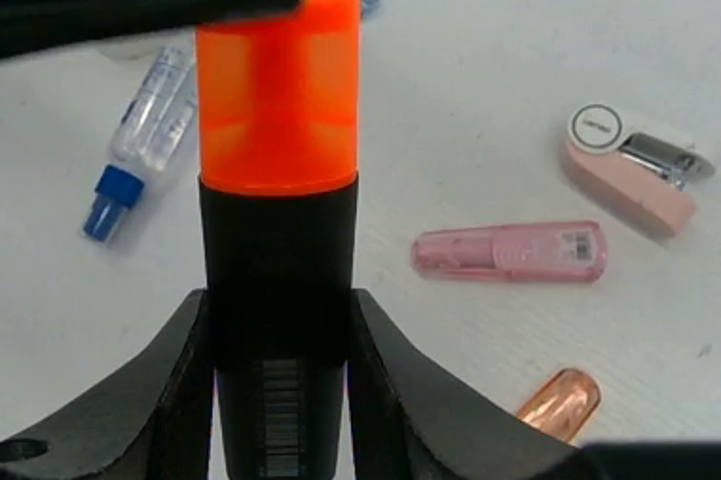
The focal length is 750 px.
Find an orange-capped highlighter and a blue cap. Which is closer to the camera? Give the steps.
Orange-capped highlighter: at (277, 76), depth ~ 11.4 cm
Blue cap: at (116, 192), depth ~ 38.6 cm
Depths: 11.4 < 38.6
Closer: orange-capped highlighter
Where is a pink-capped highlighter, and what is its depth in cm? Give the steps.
Pixel: (564, 253)
Endpoints: (412, 251), (606, 251)
Span in pixels = 606 - 412 = 194 px
Actual span ~ 8.5 cm
Distance = focal length * actual span / span in pixels = 750 * 8.5 / 194 = 32.9 cm
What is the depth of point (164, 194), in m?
0.404
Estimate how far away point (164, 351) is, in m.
0.110
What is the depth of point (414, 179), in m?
0.374
